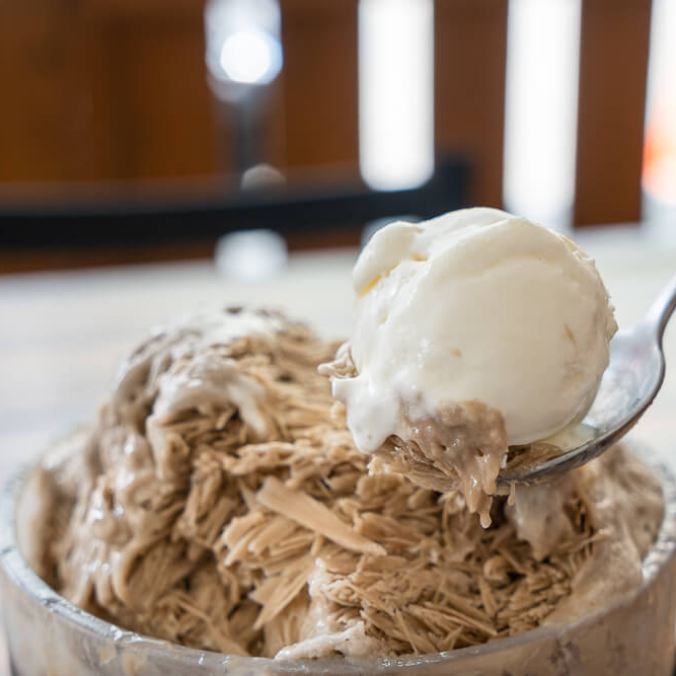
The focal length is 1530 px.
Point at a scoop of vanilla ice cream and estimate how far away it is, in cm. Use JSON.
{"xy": [474, 325], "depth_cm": 25.8}
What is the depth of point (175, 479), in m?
0.278
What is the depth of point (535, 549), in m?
0.269
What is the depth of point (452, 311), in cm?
25.9
